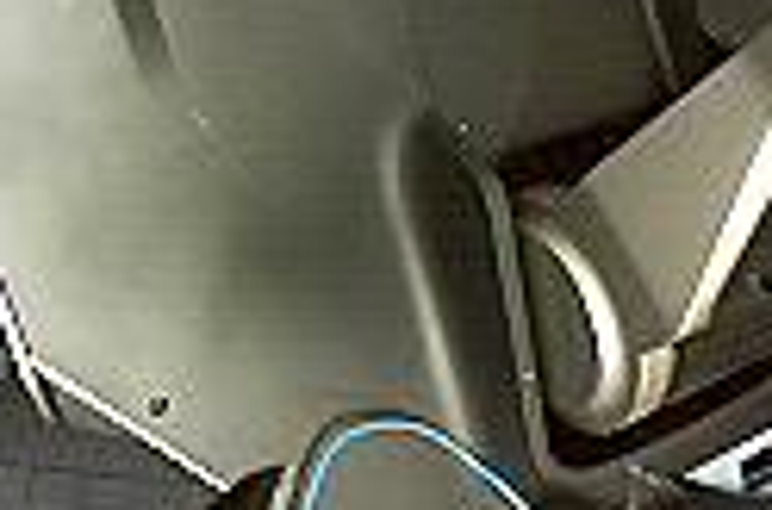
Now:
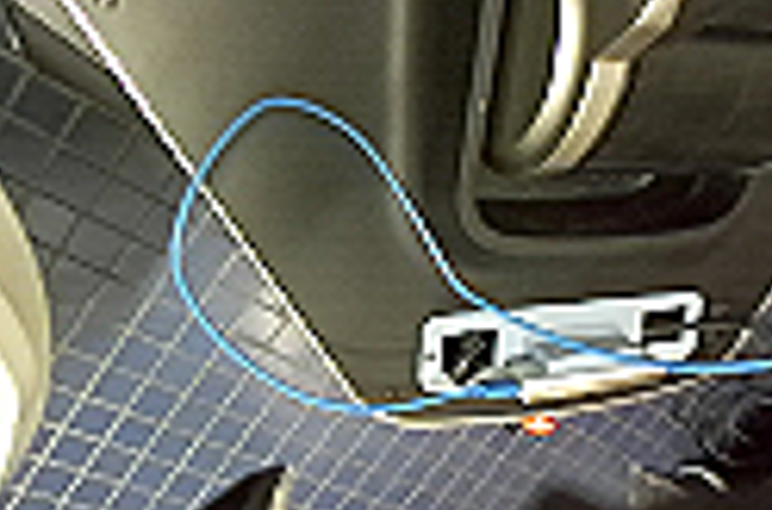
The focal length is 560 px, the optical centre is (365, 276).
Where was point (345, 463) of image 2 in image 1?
out of view
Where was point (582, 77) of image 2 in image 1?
[633, 367]
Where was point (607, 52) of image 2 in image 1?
[651, 351]
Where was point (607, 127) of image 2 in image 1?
[668, 391]
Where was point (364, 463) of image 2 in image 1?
out of view
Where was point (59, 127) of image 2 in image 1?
hidden
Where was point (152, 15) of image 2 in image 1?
[202, 402]
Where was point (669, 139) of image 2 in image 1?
[728, 369]
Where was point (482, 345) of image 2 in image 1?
out of view
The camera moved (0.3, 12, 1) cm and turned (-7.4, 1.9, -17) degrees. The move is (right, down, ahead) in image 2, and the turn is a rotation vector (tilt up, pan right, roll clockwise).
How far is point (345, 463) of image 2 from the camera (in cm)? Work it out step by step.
In image 1: out of view, so can't triangulate
Estimated depth ≈ 82.3 cm
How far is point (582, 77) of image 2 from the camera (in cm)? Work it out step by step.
In image 1: (633, 367)
Lens distortion: small
Without the rotation = (633, 367) rotated by (7.4, -1.9, 17) degrees = (579, 363)
Parallax in y = 363 − 77 = 286 px
Pixels from centre = 363 − 276 = 87 px
Depth = (focal length × move down − pixels from centre × move ahead) ÷ parallax = (560 × 12 − 87 × 1) ÷ 286 = (6720 − 87) ÷ 286 = 6633 ÷ 286 = 23.2 cm
